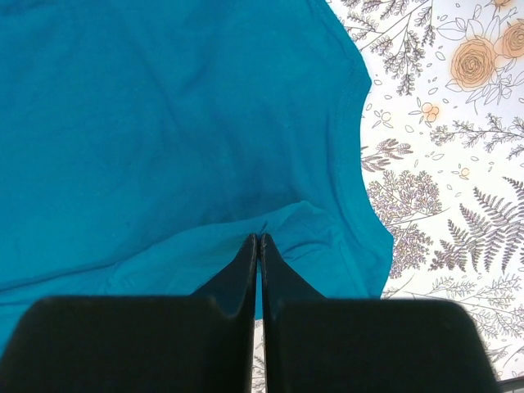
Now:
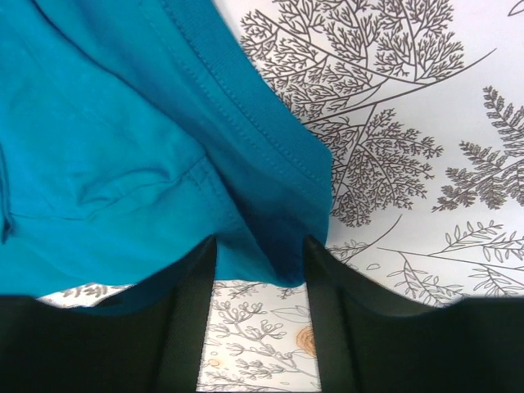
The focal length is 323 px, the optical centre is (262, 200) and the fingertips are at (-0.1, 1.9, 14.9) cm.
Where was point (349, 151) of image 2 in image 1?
[398, 240]
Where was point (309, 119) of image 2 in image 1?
[385, 224]
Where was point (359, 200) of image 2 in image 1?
[398, 264]
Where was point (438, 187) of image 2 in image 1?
[431, 258]
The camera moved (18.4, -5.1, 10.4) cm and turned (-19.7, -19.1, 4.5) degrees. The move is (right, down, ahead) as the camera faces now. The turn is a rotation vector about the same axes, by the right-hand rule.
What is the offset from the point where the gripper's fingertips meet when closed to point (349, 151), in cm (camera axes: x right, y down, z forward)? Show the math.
Match in image 1: (398, 240)
Lens distortion: small
Corrected for the turn = (398, 240) rotated by (19.7, 19.1, -4.5) degrees = (558, 103)
Parallax in x = 558 - 349 = 209 px
Pixels from centre = 558 - 262 = 296 px
Depth = (focal length × move right - pixels from centre × move ahead) / parallax = (323 × 18.4 - 296 × 10.4) / 209 = (5943.2 - 3078.4) / 209 = 2864.8 / 209 = 13.7 cm
Right of the camera = (x - centre x) × depth / focal length = (349 - 262) × 13.7 / 323 = 3.7 cm
Down from the camera = (y - centre y) × depth / focal length = (151 - 200) × 13.7 / 323 = -2.1 cm
Offset = (right, down, depth) - fingertips = (3.7, -2.1, 13.7) - (-0.1, 1.9, 14.9) = (3.8, -4.0, -1.2) cm
Between the fingers? no
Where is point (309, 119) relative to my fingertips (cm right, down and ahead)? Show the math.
Match in image 1: (385, 224)
Lens distortion: small
Corrected for the turn = (385, 224) rotated by (19.7, 19.1, -4.5) degrees = (540, 84)
Parallax in x = 540 - 309 = 231 px
Pixels from centre = 540 - 262 = 278 px
Depth = (focal length × move right - pixels from centre × move ahead) / parallax = (323 × 18.4 - 278 × 10.4) / 231 = (5943.2 - 2891.2) / 231 = 3052 / 231 = 13.2 cm
Right of the camera = (x - centre x) × depth / focal length = (309 - 262) × 13.2 / 323 = 1.9 cm
Down from the camera = (y - centre y) × depth / focal length = (119 - 200) × 13.2 / 323 = -3.3 cm
Offset = (right, down, depth) - fingertips = (1.9, -3.3, 13.2) - (-0.1, 1.9, 14.9) = (2.0, -5.2, -1.7) cm
Between the fingers? no
